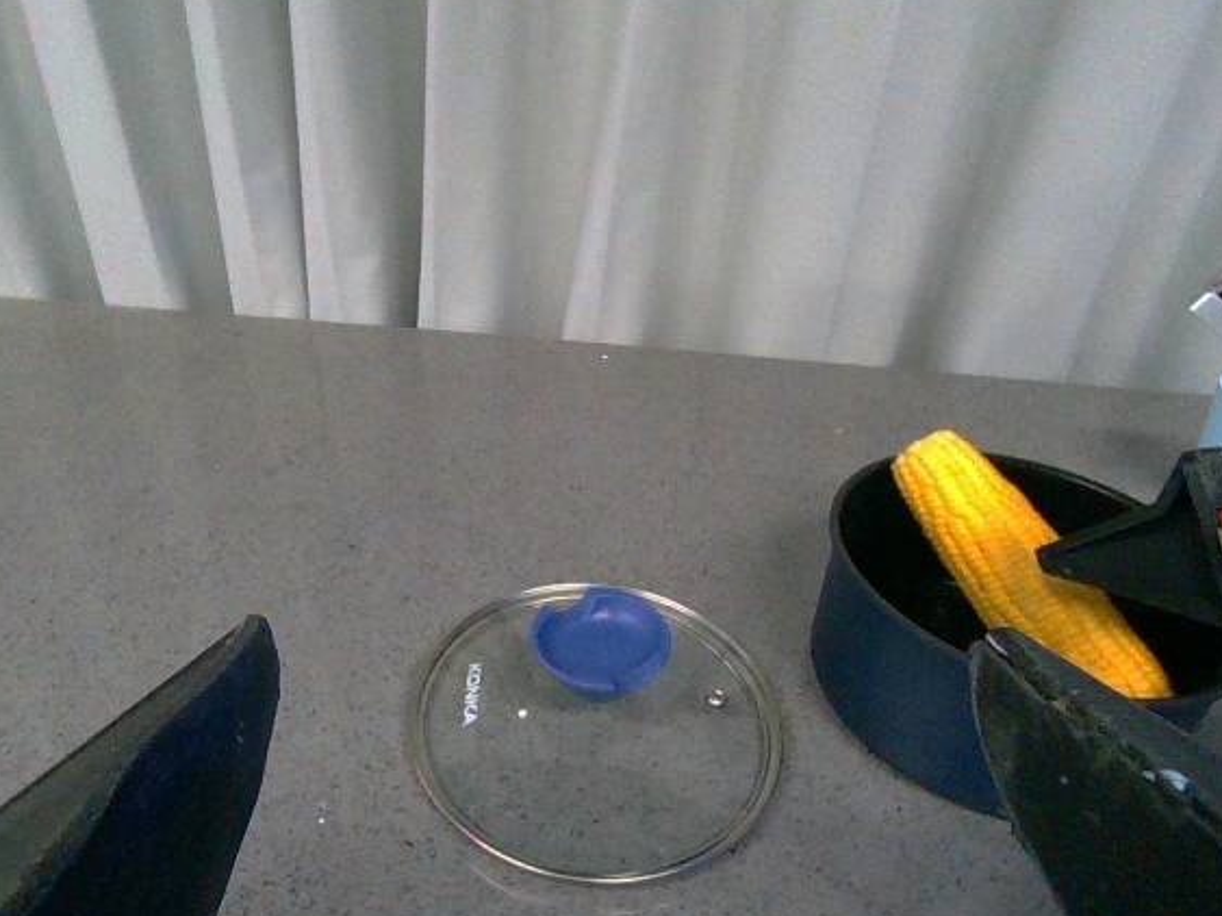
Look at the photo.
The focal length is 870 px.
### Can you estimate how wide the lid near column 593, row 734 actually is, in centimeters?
16.4 cm

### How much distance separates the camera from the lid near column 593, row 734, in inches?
15.4 in

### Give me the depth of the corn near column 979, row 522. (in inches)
14.4 in

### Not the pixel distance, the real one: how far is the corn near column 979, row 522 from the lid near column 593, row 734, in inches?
7.5 in

